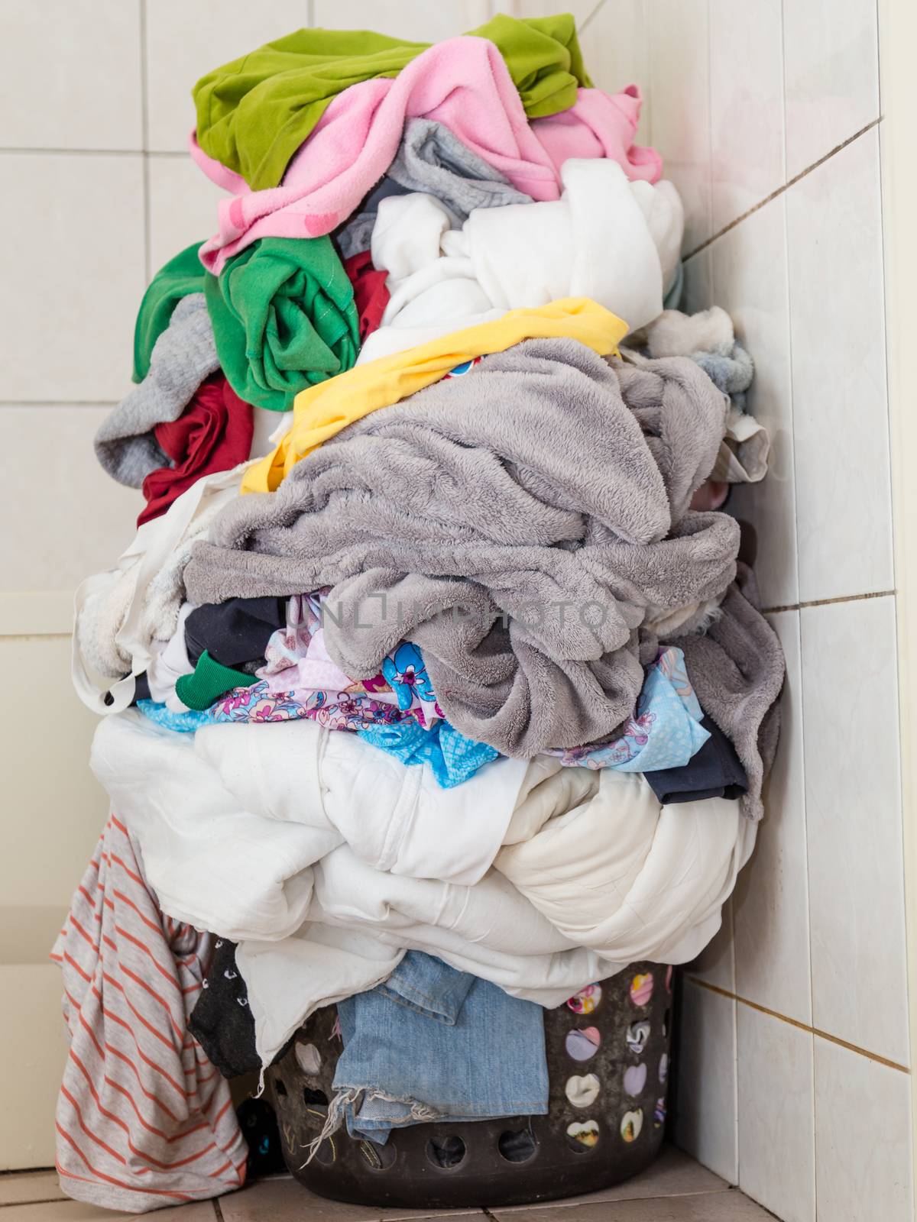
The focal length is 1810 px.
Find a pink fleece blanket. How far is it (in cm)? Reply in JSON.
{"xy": [378, 132], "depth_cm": 168.2}
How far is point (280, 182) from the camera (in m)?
1.746
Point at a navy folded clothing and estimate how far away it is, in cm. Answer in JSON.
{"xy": [702, 773], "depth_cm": 156.4}
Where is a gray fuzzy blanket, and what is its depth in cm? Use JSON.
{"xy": [499, 535], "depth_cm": 149.9}
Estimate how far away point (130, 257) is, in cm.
222.1
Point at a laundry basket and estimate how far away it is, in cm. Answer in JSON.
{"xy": [503, 1150], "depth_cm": 167.8}
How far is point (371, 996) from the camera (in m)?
1.655
